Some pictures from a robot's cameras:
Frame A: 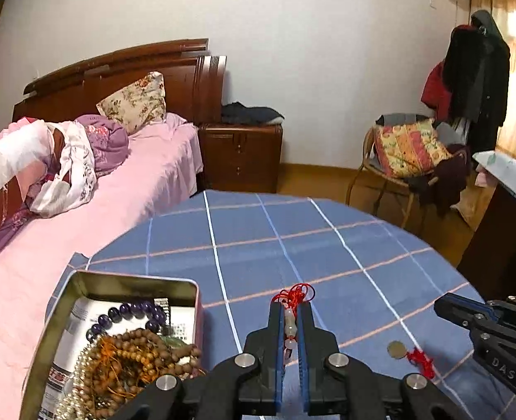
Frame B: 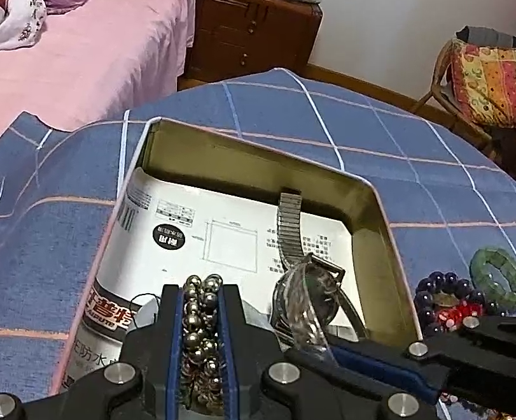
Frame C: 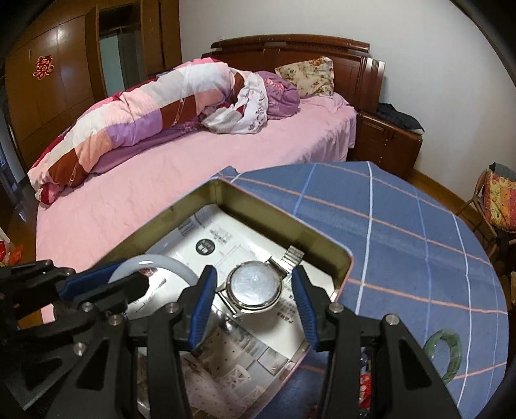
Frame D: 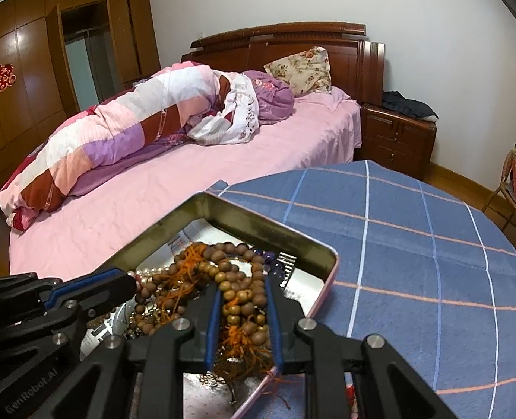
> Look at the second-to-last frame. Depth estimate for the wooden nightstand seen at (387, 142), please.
Around 3.6ft
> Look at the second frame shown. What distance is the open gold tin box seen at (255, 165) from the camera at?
Around 0.8ft
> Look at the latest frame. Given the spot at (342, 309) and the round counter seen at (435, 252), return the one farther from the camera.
The round counter seen at (435, 252)
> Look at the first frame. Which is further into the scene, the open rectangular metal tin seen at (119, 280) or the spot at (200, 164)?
The spot at (200, 164)
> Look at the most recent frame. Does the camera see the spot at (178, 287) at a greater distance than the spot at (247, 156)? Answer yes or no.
No
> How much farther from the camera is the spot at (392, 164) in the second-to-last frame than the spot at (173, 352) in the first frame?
3.3ft
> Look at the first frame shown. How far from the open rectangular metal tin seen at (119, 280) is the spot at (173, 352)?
Around 0.4ft
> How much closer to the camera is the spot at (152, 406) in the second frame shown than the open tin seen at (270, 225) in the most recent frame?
0.4ft
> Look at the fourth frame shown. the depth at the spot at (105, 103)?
Around 2.3ft
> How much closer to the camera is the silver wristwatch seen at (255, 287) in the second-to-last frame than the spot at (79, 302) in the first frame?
0.4ft
